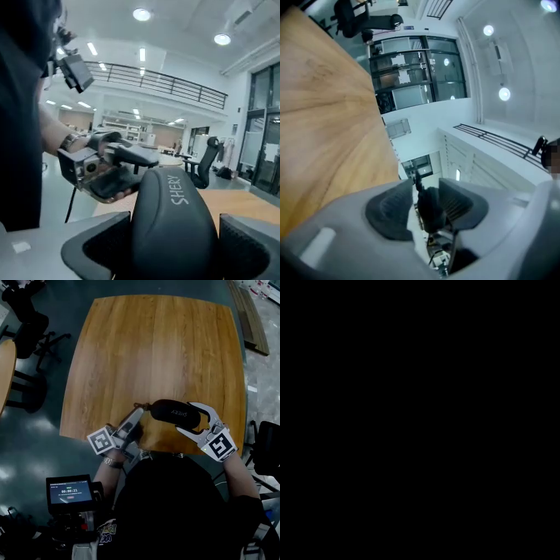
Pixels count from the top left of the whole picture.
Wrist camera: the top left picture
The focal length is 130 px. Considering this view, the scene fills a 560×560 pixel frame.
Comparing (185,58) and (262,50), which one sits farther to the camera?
(185,58)

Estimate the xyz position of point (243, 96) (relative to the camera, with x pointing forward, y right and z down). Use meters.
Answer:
(3.611, 3.773, -1.798)

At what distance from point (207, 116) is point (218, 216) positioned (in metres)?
5.119

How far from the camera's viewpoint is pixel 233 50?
11.839 ft

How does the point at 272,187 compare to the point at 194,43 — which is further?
the point at 194,43

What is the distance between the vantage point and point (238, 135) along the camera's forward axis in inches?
144.57

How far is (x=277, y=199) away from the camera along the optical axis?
1795mm

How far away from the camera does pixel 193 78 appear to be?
482.2cm

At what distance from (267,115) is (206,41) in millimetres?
3670

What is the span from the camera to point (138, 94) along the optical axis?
187.85 inches

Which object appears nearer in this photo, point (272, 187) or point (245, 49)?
point (272, 187)

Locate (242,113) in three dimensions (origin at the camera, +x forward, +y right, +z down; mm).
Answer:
(3618, 3659, -1082)

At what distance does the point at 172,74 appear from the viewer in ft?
16.109

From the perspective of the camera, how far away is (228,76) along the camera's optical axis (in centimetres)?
462.1

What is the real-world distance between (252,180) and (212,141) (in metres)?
3.043

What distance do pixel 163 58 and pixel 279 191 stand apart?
6542 mm

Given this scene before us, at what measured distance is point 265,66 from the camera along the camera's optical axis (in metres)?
2.753
